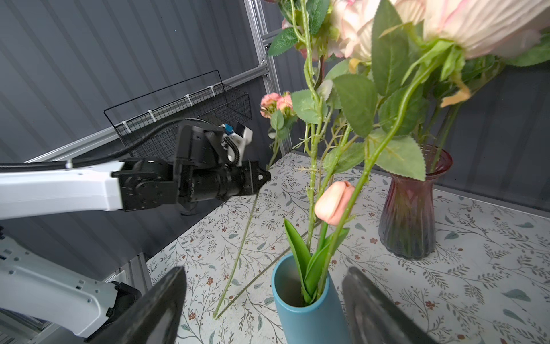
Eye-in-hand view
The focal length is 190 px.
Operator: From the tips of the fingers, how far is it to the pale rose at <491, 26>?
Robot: Around 17.6 cm
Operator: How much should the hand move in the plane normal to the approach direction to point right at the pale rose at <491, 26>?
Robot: Right by 12.4 cm / up by 10.6 cm
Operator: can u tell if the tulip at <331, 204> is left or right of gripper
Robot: Right
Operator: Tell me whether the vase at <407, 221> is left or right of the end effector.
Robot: Right
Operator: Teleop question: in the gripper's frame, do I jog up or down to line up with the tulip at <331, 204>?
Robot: Down
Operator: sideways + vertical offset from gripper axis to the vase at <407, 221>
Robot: Right by 26.4 cm / down by 15.7 cm
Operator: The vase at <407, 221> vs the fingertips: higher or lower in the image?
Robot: Higher
